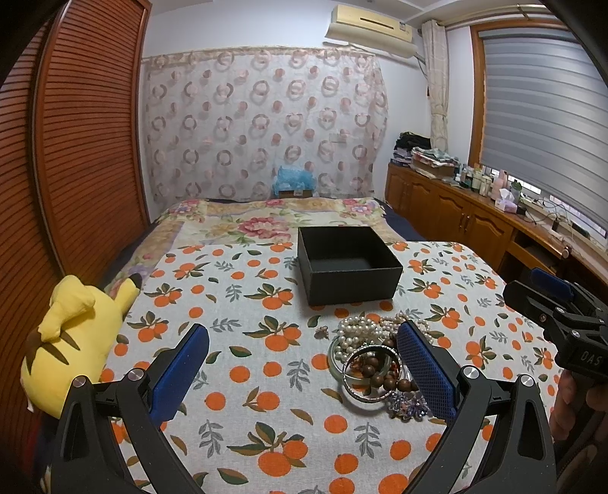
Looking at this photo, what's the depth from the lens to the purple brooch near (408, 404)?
approximately 0.18 m

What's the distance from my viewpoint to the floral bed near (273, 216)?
approximately 1.34 m

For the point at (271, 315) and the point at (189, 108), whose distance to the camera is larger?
the point at (189, 108)

